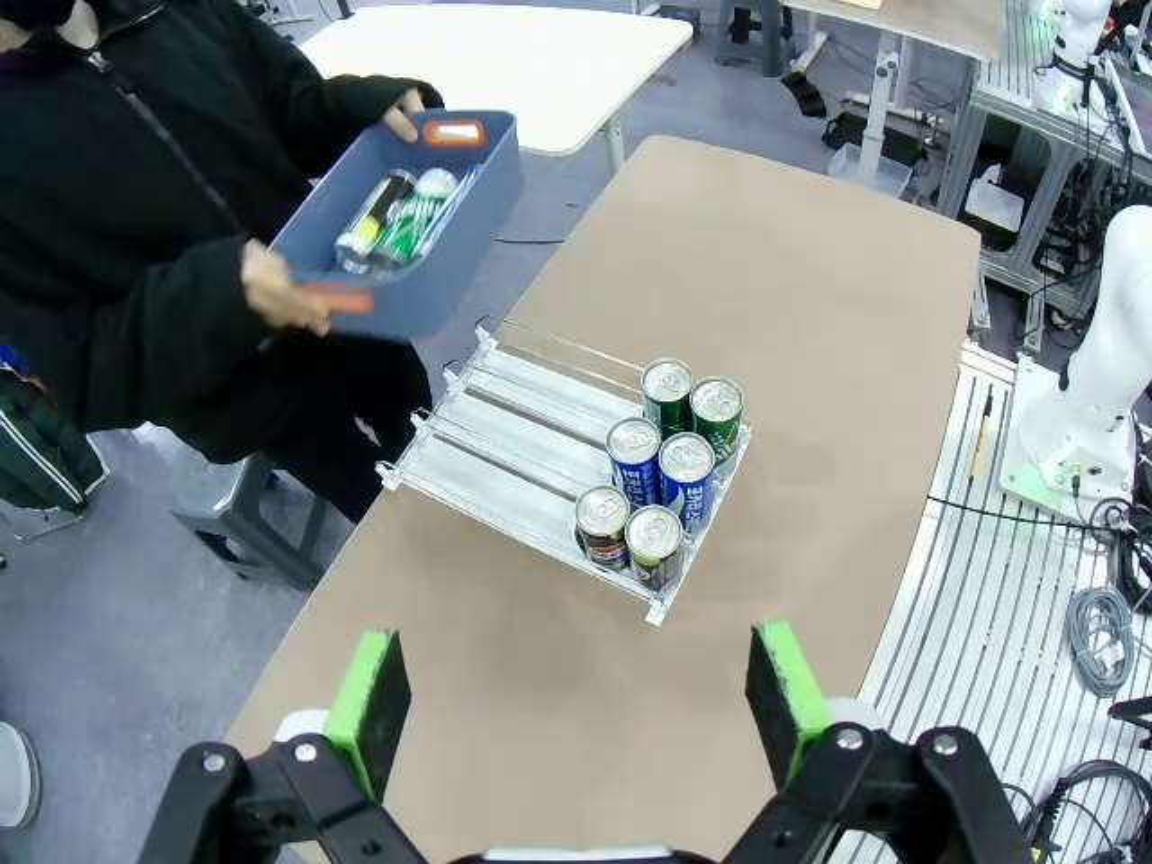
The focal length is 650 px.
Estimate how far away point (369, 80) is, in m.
0.68
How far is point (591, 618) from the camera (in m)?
0.67
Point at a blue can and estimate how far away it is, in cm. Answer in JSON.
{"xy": [634, 440], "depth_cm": 60.3}
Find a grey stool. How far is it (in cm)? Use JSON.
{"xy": [733, 45], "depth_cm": 269.6}
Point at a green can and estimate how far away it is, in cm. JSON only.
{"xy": [717, 400], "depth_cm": 61.1}
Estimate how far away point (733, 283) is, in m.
0.86
